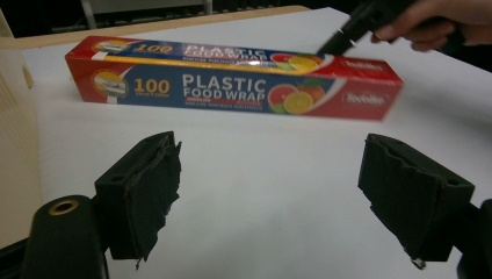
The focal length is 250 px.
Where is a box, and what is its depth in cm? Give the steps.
Position in the image: (129, 71)
Opposite edges: (69, 67), (398, 90)
Size in the image = sqrt((398 - 69)**2 + (90 - 67)**2) = 330 px
True size ~ 34.1 cm
Distance = focal length * true size / size in the image = 250 * 34.1 / 330 = 25.8 cm
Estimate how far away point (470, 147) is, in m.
0.276
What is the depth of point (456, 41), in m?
0.268
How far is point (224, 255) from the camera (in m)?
0.170
